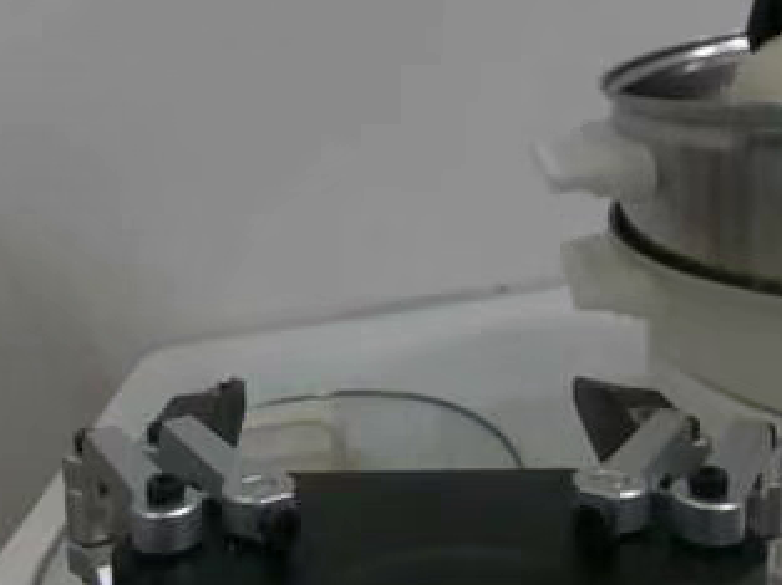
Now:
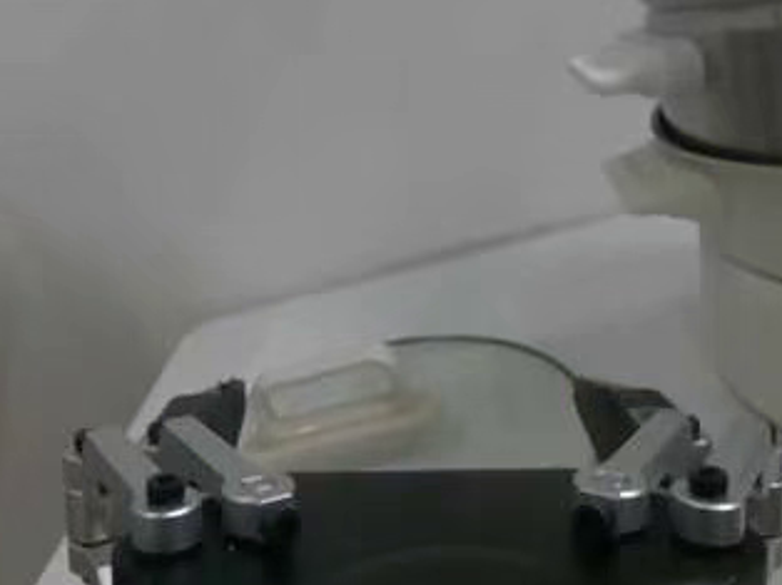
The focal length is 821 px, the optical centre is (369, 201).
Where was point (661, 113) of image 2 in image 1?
[618, 207]
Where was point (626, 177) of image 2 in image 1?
[578, 266]
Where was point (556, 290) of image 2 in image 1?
[511, 354]
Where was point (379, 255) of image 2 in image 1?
[343, 297]
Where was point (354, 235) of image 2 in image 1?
[320, 275]
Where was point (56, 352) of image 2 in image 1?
[11, 362]
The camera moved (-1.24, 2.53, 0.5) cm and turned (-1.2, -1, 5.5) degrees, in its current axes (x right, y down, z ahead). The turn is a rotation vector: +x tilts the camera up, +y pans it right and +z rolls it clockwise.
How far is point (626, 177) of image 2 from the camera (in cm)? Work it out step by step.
In image 1: (578, 266)
Lens distortion: small
Corrected for the turn = (578, 266) rotated by (1.2, 1, -5.5) degrees = (598, 228)
Disparity in y = 228 - 177 = 51 px
Pixels from centre = 228 - 201 = 27 px
Depth = (focal length · move down - pixels from centre · move ahead) / disparity = (821 · 2.53 - 27 · 0.5) / 51 = (2077.13 - 13.5) / 51 = 2063.63 / 51 = 40.5 cm
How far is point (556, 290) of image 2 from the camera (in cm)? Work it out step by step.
In image 1: (511, 354)
Lens distortion: small
Corrected for the turn = (511, 354) rotated by (1.2, 1, -5.5) degrees = (538, 322)
Disparity in y = 322 - 290 = 32 px
Pixels from centre = 322 - 201 = 121 px
Depth = (focal length · move down - pixels from centre · move ahead) / disparity = (821 · 2.53 - 121 · 0.5) / 32 = (2077.13 - 60.5) / 32 = 2016.63 / 32 = 63.0 cm
